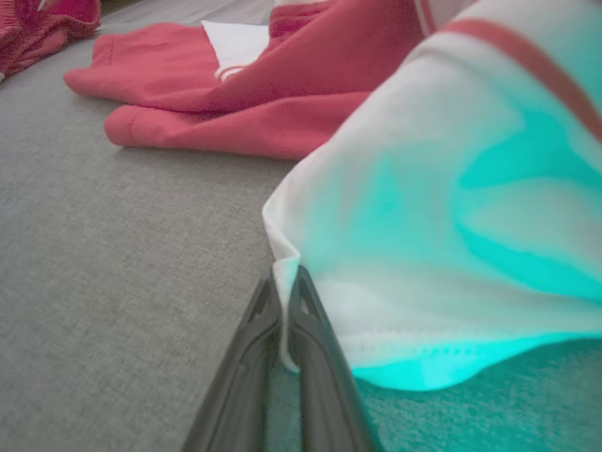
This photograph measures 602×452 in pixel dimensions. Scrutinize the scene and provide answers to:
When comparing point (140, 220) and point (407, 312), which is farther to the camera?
point (140, 220)

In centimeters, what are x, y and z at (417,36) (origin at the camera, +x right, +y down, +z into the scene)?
(4.2, -6.8, 11.9)

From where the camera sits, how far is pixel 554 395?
0.240ft

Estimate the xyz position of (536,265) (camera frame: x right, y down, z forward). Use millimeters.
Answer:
(60, 10, 81)

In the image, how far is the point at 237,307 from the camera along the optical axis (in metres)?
0.093

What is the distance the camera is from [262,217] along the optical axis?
116 mm

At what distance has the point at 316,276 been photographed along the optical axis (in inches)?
3.64

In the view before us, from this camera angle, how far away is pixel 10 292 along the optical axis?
104 mm

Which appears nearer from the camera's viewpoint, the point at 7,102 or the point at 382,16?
the point at 382,16

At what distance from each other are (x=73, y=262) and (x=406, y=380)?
0.394ft

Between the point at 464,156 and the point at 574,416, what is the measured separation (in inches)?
2.62

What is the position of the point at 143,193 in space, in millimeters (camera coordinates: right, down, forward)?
(-67, -14, 130)

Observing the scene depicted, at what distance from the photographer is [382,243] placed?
0.089 m

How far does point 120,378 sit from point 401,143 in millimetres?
101

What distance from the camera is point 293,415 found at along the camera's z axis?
0.241 ft

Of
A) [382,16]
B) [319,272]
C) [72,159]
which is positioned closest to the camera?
[319,272]

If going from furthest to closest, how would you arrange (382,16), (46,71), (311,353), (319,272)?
1. (46,71)
2. (382,16)
3. (319,272)
4. (311,353)

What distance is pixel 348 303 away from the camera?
86 mm

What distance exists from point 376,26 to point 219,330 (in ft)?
0.397

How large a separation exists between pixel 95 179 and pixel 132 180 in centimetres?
2.0

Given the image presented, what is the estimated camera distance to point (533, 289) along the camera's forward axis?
0.083 metres

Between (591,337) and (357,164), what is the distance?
7.7 cm

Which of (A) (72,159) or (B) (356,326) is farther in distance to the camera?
(A) (72,159)
